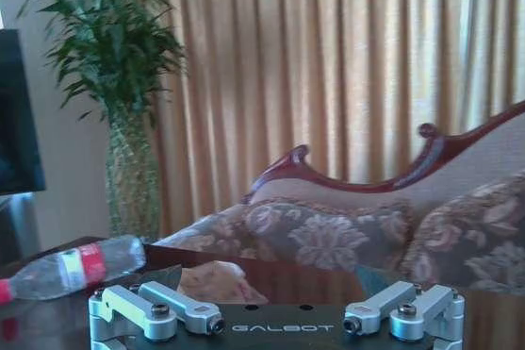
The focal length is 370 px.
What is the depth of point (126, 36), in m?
1.871
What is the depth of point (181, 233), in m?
1.542
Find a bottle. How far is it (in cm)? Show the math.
Position in the image: (56, 275)
Opposite edges: (60, 252), (73, 290)
Apparent span = √((73 − 60)² + (290 − 252)²) = 40 px
Real span ≈ 6.0 cm
Distance from the camera = focal length × real span ÷ apparent span = 370 × 6.0 ÷ 40 = 55.5 cm
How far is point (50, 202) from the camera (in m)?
2.589
